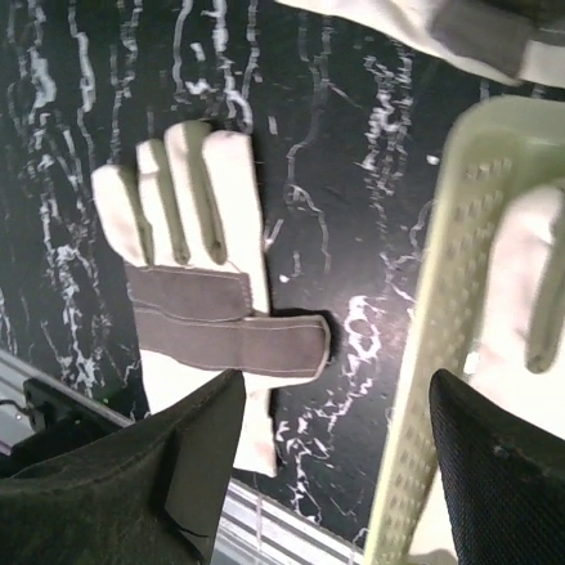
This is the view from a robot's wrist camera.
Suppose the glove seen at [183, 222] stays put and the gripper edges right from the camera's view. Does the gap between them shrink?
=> no
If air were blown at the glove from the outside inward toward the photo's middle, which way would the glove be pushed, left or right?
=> right
